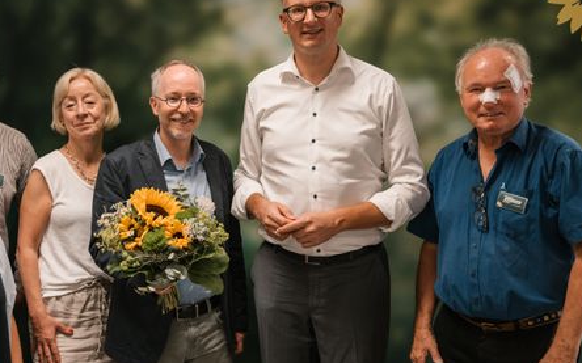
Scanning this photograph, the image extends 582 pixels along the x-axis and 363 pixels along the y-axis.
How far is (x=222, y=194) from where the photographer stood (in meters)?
3.13

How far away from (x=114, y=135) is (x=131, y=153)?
1096mm

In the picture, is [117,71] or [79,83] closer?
[79,83]

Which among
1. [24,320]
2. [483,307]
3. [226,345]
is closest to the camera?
[483,307]

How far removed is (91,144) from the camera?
11.0 ft

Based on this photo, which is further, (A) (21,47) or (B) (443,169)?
(A) (21,47)

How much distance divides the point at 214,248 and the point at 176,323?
0.45m

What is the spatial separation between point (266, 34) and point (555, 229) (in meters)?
2.05

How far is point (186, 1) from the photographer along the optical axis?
13.3 ft

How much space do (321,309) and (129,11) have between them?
2.21 m

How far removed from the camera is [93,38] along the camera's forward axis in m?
4.09

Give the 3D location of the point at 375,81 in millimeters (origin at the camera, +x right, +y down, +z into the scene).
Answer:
(353, -417, 2994)

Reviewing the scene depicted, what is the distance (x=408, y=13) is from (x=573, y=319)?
6.46 feet

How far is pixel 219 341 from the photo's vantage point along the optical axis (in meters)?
3.08

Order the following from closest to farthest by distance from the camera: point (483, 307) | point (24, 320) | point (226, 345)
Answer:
point (483, 307) < point (226, 345) < point (24, 320)

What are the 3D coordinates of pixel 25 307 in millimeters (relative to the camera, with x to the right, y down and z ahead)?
(-1503, 713, 3883)

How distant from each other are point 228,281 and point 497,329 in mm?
1171

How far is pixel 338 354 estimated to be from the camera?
2.88m

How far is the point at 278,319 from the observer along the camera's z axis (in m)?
2.93

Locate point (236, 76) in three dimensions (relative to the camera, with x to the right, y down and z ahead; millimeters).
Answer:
(-312, -599, 4031)

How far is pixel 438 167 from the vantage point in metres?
2.95

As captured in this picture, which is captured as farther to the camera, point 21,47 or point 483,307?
point 21,47

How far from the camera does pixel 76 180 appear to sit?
3249 mm
